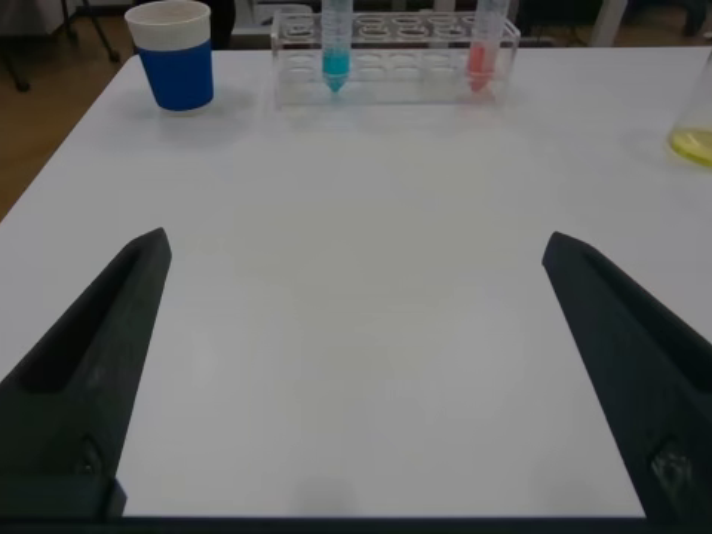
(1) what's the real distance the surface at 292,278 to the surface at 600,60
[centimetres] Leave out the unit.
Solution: 53.3
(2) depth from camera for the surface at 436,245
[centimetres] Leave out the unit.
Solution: 34.7
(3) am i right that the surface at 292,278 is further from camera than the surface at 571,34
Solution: no
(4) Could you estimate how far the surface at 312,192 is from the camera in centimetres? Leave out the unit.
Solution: 38.6
